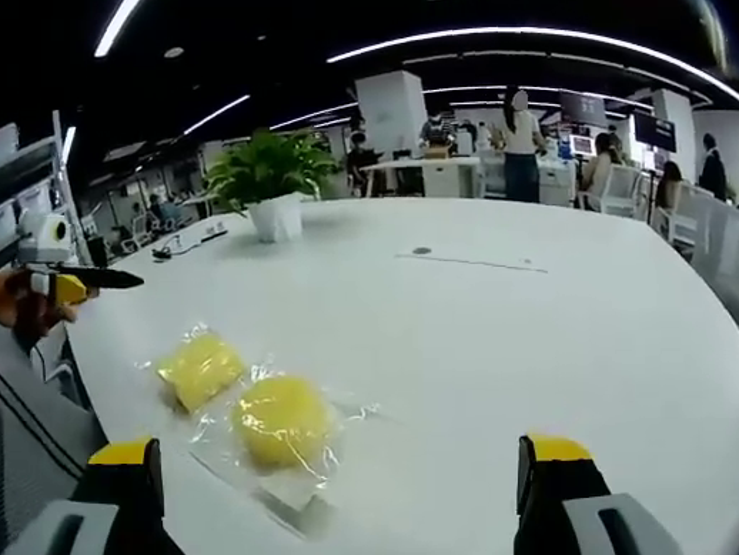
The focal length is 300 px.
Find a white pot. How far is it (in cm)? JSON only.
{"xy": [276, 216], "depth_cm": 80.0}
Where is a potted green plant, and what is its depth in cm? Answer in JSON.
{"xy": [263, 179], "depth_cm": 72.5}
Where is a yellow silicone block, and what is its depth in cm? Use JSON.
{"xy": [278, 415], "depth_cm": 23.0}
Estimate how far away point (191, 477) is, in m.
0.22
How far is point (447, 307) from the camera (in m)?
0.39
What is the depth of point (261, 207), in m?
0.78
